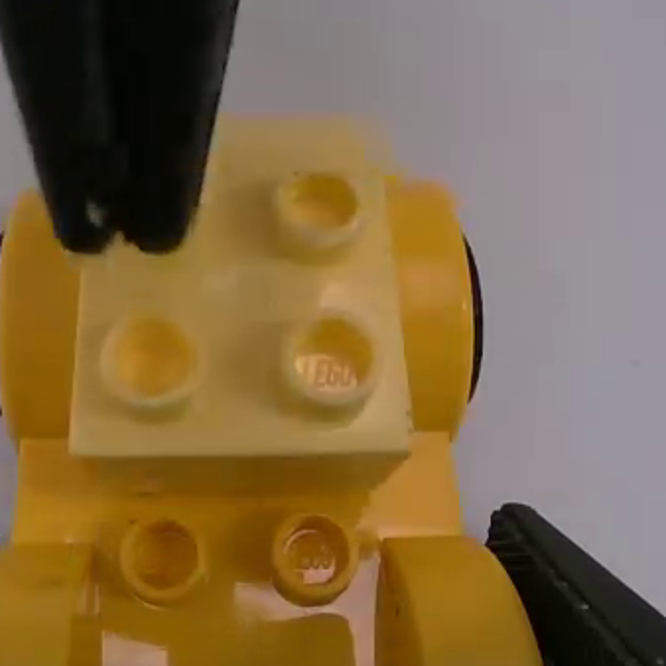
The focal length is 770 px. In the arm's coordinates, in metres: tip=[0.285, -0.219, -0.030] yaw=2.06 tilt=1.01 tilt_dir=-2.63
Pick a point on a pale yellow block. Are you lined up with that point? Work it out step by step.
Pale yellow block: at (241, 369)
Spot straight below the gripper: (243, 556)
Error right in the image: about 0.001 m
Error up in the image: about 0.011 m
Image right, in the arm's axes = (cos(yaw), sin(yaw)) = (cos(2.06), sin(2.06)) = (-0.470, 0.883)
Image up, in the arm's axes = (-sin(yaw), cos(yaw)) = (-0.883, -0.470)
Move = error right * image right + error up * image up = 0.001 * (-0.470, 0.883) + 0.011 * (-0.883, -0.470) = (-0.010, -0.004) m
Target = tip + move = (0.285, -0.219) + (-0.010, -0.004) = (0.275, -0.223) m
Distance to move = sqrt((-0.010)^2 + (-0.004)^2) = 0.011 m
Lined up (within 0.02 m)? 0.011 < 0.02, so yes
